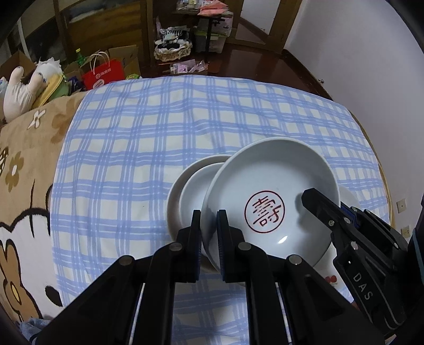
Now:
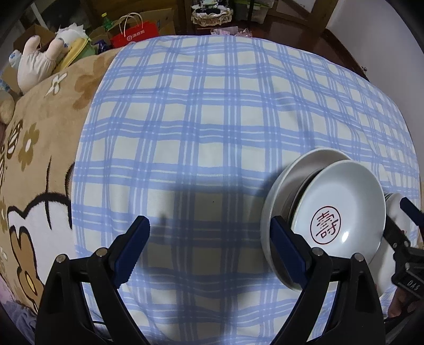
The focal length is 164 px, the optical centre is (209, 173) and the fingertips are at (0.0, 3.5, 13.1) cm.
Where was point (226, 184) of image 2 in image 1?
[151, 193]
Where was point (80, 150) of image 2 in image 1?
[57, 174]
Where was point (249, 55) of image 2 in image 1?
[179, 93]
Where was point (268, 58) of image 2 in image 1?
[193, 93]
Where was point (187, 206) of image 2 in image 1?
[126, 210]
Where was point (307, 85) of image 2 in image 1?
[228, 109]
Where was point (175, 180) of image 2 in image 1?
[118, 193]
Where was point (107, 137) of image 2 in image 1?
[75, 165]
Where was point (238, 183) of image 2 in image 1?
[159, 192]
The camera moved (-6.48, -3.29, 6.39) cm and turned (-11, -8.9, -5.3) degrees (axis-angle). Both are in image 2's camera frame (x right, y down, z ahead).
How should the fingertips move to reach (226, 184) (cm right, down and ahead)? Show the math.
Same point in image 1: (151, 193)
Lens distortion: small
Corrected for the turn = (151, 193) rotated by (11, 8.9, 5.3) degrees = (178, 157)
Disparity in x = 178 - 226 = -48 px
Pixels from centre = 178 - 209 = -31 px
Depth = (focal length × move right - pixels from centre × move ahead) / disparity = (164 × (-6.48) - (-31) × 6.39) / (-48) = (-1062.72 - (-198.09)) / (-48) = -864.63 / (-48) = 18.0 cm
Right of the camera = (x - centre x) × depth / focal length = (226 - 209) × 18.0 / 164 = 1.9 cm
Down from the camera = (y - centre y) × depth / focal length = (184 - 173) × 18.0 / 164 = 1.2 cm
Offset = (right, down, depth) - fingertips = (1.9, 1.2, 18.0) - (0.0, 3.5, 13.1) = (1.9, -2.3, 4.9) cm
Is that point where the fingertips would close? no
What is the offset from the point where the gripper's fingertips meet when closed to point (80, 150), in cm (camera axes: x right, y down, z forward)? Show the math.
Same point in image 1: (57, 174)
Lens distortion: too large to triangulate
Estimated depth ≈ 17.7 cm
Right of the camera ≈ -18.3 cm
Down from the camera ≈ -3.2 cm
Offset = (right, down, depth) - fingertips = (-18.3, -3.2, 17.7) - (0.0, 3.5, 13.1) = (-18.3, -6.7, 4.6) cm
Is that point where the fingertips would close? no
